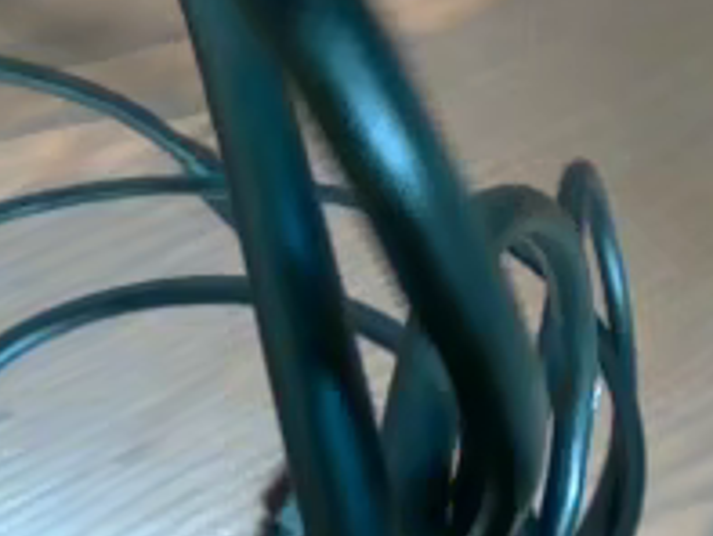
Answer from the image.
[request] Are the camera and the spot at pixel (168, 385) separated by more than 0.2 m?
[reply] Yes.
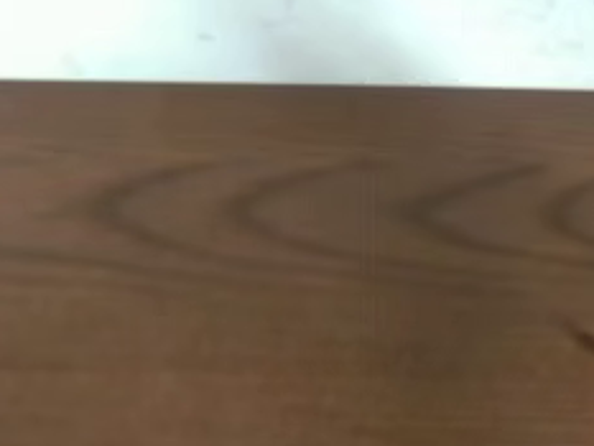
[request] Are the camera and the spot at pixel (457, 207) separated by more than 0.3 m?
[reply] Yes.
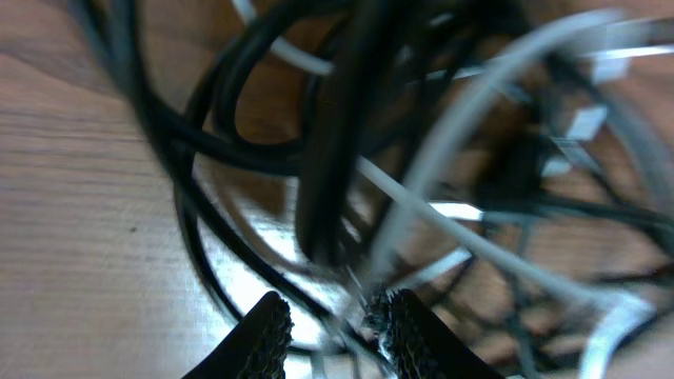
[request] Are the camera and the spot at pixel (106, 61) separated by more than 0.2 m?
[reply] No.
